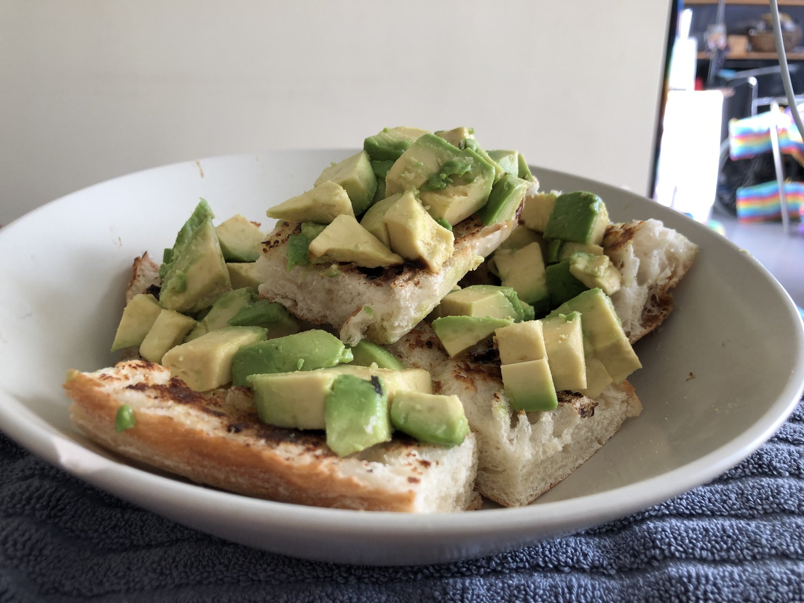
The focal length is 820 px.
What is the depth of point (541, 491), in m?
0.239
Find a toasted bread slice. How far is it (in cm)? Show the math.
Pixel: (260, 447)
Edges: (68, 392), (476, 498)
Size in pixels = √((476 − 68)² + (498 − 392)²) = 422 px
Real size ≈ 10.3 cm
Distance from the camera = focal length × real size ÷ size in pixels = 820 × 10.3 ÷ 422 = 20.0 cm
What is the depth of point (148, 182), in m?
0.324
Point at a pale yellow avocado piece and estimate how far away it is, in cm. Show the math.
Pixel: (210, 356)
Edges: (172, 375), (264, 329)
Size in pixels = √((264 − 172)² + (375 − 329)²) = 103 px
Real size ≈ 2.9 cm
Distance from the camera = focal length × real size ÷ size in pixels = 820 × 2.9 ÷ 103 = 23.1 cm
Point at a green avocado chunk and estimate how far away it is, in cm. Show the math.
Pixel: (289, 355)
Edges: (231, 366), (346, 346)
Size in pixels = √((346 − 231)² + (366 − 346)²) = 117 px
Real size ≈ 3.2 cm
Distance from the camera = focal length × real size ÷ size in pixels = 820 × 3.2 ÷ 117 = 22.4 cm
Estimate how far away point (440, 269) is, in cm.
24.2
